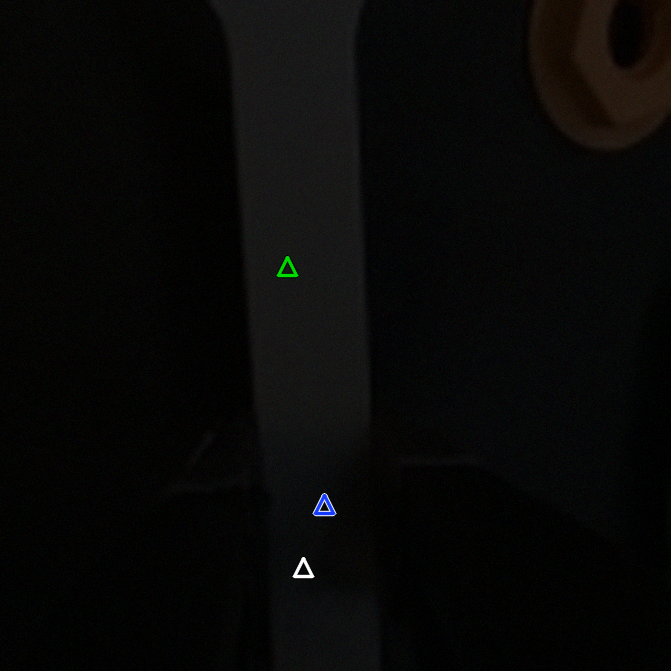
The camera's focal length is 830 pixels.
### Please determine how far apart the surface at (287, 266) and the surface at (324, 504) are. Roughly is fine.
27 millimetres

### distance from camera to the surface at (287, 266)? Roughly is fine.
118 millimetres

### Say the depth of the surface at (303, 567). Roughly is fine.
124 millimetres

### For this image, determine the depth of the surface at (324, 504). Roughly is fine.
123 millimetres

